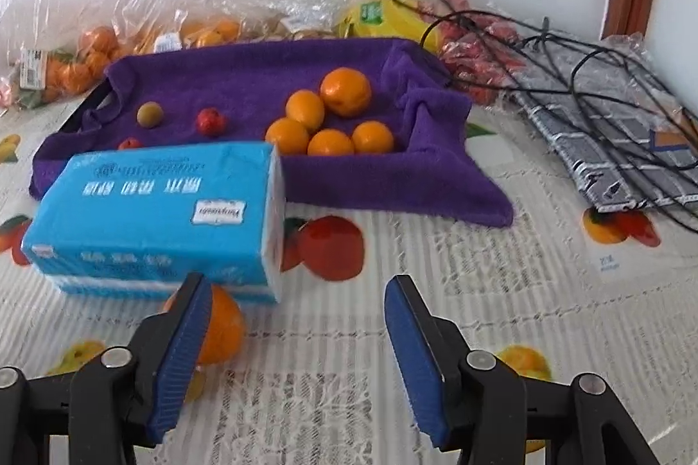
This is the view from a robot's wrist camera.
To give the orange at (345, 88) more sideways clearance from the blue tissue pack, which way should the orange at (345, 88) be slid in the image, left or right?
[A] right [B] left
[A] right
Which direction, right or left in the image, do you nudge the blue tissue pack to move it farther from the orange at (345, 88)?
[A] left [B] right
[A] left
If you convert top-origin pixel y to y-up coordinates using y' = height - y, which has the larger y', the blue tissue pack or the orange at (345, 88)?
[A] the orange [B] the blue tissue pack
[A] the orange
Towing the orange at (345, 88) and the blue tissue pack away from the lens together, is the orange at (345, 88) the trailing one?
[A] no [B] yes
[A] no
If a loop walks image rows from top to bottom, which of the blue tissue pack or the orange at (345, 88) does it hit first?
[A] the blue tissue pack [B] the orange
[B] the orange
